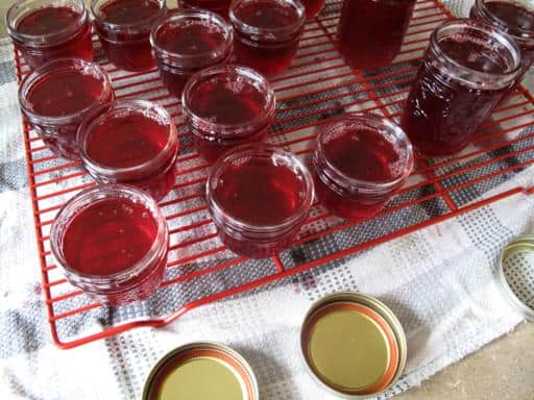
Please compute the straight-line distance between the jar mouth near (92, 199) and the canning lid near (353, 345). Use centimeters. Roughly 18.6 cm.
How far off is the canning lid near (353, 345) from whoever took this picture? Use centimeters. Roughly 45.5 cm.
Compute the depth of the jar mouth near (92, 199) in camera coordinates. Use centimeters. Roughly 44.0 cm.
What's the camera depth reading for the jar filled with red jelly near (459, 85)? Use centimeters. Roughly 46.9 cm.
